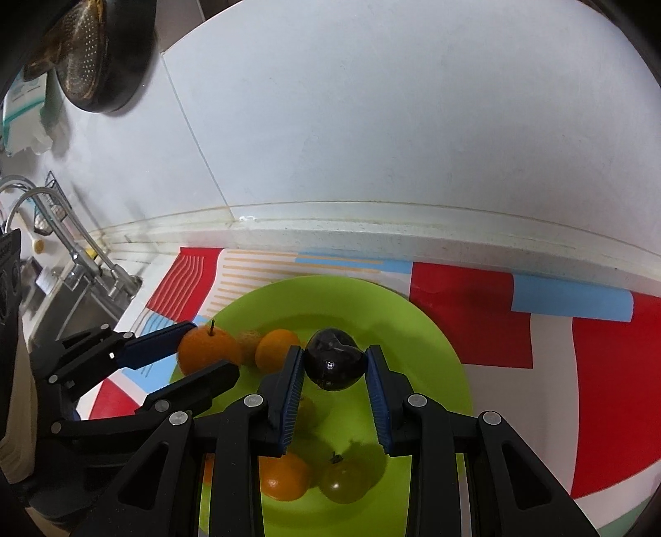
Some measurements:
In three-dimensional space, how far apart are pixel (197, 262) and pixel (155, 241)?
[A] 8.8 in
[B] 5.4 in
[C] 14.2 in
B
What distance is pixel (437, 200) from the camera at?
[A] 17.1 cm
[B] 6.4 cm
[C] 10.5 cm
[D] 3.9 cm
A
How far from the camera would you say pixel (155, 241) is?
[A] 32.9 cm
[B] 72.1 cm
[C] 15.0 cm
A
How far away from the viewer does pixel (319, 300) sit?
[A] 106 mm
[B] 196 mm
B
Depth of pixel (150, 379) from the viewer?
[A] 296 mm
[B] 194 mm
B
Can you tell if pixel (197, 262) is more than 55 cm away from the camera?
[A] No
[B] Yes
A
